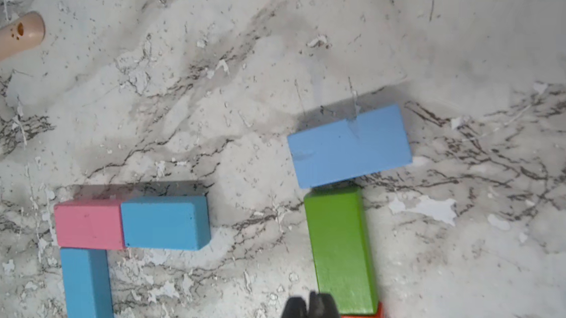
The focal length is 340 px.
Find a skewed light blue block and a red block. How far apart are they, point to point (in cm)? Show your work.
Skewed light blue block: at (84, 261), depth ≈ 23.6 cm
Red block: at (87, 220), depth ≈ 23.1 cm
Difference in the image plane ≈ 2.9 cm
Depth difference = 23.6 − 23.1 = 0.5 cm
Straight-line distance = √(difference in the image plane² + depth difference²) = √(2.9² + 0.5²) = 2.9 cm
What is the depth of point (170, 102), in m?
0.222
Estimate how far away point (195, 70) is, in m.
0.214
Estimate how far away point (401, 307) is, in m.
0.184
